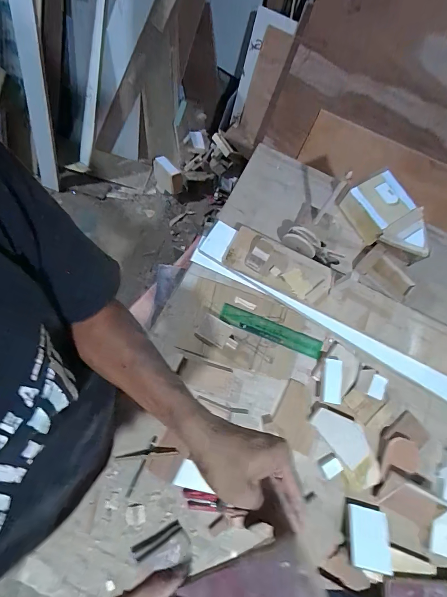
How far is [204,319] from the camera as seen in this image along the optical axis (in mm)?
741

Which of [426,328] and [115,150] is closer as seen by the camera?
[426,328]

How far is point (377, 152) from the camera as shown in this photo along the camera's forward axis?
125.2cm

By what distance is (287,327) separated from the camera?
781 millimetres

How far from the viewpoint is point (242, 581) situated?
26.9 centimetres

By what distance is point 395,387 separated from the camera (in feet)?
2.516

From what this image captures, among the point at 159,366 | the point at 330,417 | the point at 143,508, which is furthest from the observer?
the point at 330,417

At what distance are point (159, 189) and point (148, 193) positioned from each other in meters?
0.054

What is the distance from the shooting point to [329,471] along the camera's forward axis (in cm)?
68.2

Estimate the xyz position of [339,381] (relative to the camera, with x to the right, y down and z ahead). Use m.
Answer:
(0.258, 0.184, 0.737)

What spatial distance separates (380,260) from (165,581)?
0.793m

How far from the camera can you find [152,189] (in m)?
1.559

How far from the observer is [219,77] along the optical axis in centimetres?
140.3

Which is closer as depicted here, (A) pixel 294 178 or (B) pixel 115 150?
(A) pixel 294 178

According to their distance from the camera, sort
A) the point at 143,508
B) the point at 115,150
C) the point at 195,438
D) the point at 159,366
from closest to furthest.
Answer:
the point at 195,438 < the point at 159,366 < the point at 143,508 < the point at 115,150

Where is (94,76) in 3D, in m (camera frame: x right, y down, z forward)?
(-0.506, -0.867, 1.296)

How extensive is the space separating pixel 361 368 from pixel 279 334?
0.655 ft

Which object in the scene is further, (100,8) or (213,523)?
(100,8)

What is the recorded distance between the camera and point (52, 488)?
339 millimetres

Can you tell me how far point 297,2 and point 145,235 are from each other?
1.010m

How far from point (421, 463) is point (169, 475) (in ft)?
1.791

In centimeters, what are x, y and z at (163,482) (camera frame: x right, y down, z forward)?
(-11.8, 36.1, 65.1)

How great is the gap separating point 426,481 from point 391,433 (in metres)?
0.117
